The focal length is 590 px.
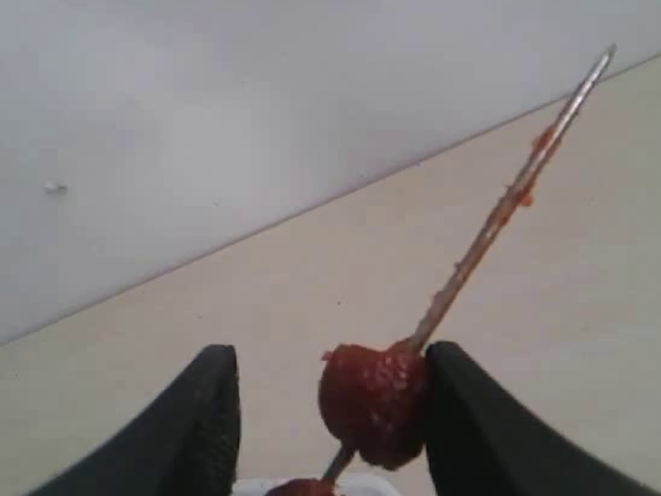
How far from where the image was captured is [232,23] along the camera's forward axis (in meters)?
0.34

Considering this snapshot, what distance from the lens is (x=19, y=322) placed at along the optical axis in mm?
611

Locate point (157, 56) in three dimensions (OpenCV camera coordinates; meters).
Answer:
(-0.105, -0.117, 0.358)

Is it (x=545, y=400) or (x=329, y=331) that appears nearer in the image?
(x=545, y=400)

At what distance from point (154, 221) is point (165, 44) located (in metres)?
0.17

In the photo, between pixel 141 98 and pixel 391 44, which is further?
pixel 141 98

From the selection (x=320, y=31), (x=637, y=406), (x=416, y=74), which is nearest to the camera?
(x=637, y=406)

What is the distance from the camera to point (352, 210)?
0.45m

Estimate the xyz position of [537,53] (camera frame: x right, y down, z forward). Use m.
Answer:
(0.126, -0.119, 0.361)

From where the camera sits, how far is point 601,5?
33.5cm

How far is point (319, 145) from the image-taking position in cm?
42.1

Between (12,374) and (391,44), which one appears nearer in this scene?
(391,44)

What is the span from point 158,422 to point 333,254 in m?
0.35

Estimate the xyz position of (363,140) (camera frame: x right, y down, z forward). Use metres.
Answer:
(0.023, -0.076, 0.417)

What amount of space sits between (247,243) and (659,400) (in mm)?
323

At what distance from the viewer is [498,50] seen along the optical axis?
35.8 cm

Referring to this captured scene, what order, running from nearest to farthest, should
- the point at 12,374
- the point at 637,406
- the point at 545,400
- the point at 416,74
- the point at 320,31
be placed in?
1. the point at 637,406
2. the point at 545,400
3. the point at 320,31
4. the point at 416,74
5. the point at 12,374

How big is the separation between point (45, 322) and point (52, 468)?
175 mm

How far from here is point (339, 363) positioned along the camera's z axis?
113mm

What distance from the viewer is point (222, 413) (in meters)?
0.10

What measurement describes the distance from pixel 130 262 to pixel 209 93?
0.21 meters

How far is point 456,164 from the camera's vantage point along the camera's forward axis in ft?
1.35

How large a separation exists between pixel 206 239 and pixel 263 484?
0.22 m
